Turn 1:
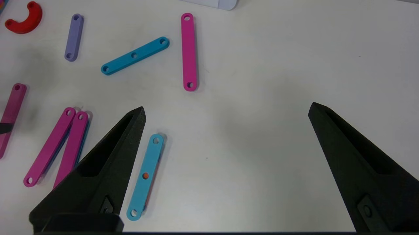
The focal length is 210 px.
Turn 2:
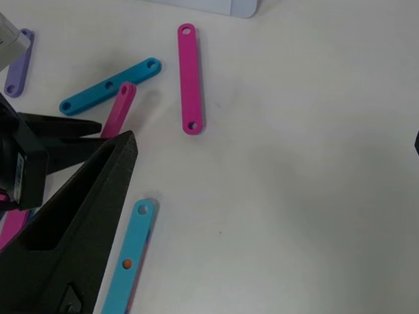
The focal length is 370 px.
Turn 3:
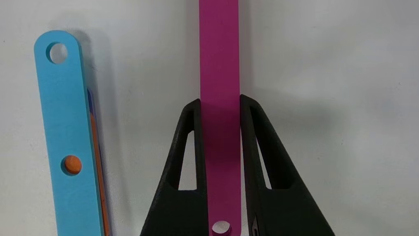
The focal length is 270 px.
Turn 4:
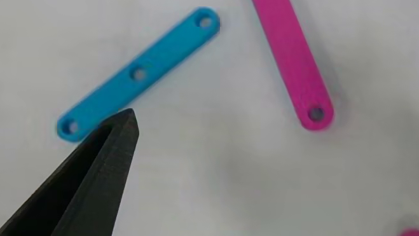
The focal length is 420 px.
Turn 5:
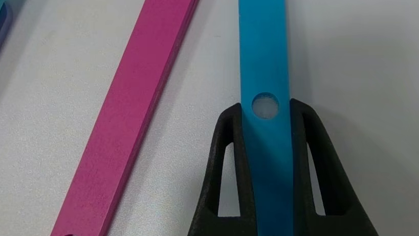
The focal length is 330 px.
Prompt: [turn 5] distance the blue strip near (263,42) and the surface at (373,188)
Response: The actual distance between the blue strip near (263,42) and the surface at (373,188) is close to 7.1 cm.

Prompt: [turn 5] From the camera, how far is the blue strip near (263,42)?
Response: From where the picture was taken, the blue strip near (263,42) is about 12.7 cm away.

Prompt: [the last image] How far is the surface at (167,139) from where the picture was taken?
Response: The surface at (167,139) is at a depth of 13.6 cm.

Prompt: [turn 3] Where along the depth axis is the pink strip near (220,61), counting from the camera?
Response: The distance between the lens and the pink strip near (220,61) is 12.1 cm.

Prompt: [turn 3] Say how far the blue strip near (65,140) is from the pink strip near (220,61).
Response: The distance from the blue strip near (65,140) to the pink strip near (220,61) is 7.8 cm.

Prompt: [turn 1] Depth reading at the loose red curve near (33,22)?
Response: The camera sees the loose red curve near (33,22) at a depth of 37.5 cm.

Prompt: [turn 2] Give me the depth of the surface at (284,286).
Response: The camera sees the surface at (284,286) at a depth of 31.6 cm.

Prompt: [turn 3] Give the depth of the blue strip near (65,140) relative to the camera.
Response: The camera is separated from the blue strip near (65,140) by 11.8 cm.

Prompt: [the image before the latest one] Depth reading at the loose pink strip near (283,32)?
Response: The loose pink strip near (283,32) lies at roughly 23.6 cm from the camera.

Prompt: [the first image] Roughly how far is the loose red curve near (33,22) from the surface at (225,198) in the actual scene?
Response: As the crow flies, the loose red curve near (33,22) to the surface at (225,198) is 44.7 cm.

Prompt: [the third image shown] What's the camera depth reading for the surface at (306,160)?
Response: The camera depth at the surface at (306,160) is 13.4 cm.

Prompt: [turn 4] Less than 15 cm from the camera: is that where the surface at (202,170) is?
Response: No.

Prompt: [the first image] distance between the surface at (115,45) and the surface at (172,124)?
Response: The direct distance between the surface at (115,45) and the surface at (172,124) works out to 17.2 cm.

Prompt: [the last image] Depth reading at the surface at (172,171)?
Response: The distance between the lens and the surface at (172,171) is 13.4 cm.

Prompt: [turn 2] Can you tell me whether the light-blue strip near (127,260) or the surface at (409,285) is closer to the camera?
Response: Comparing how far the light-blue strip near (127,260) and the surface at (409,285) are from the camera, the nearer is the surface at (409,285).

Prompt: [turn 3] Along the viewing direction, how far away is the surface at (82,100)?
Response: The surface at (82,100) is at a depth of 11.7 cm.

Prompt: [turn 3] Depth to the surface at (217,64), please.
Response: The camera sees the surface at (217,64) at a depth of 12.1 cm.

